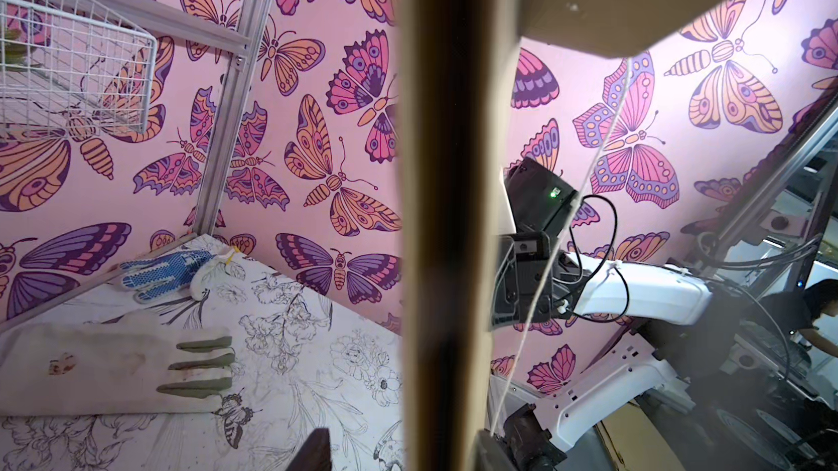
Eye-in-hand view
Q1. The white glove at x=132, y=366 remains still. In the picture, must the blue glove at x=159, y=277 travel down or up to get to it?
A1. down

Q2. Does the blue glove at x=159, y=277 span more than 3 cm in width? Reply YES or NO.
A2. YES

